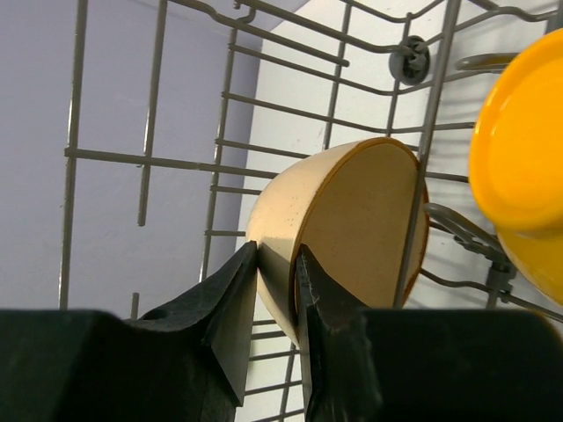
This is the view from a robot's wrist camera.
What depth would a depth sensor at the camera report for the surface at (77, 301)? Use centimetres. 57.1 centimetres
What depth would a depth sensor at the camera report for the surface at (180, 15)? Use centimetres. 58.5 centimetres
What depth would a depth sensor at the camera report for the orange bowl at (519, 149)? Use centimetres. 9.6 centimetres
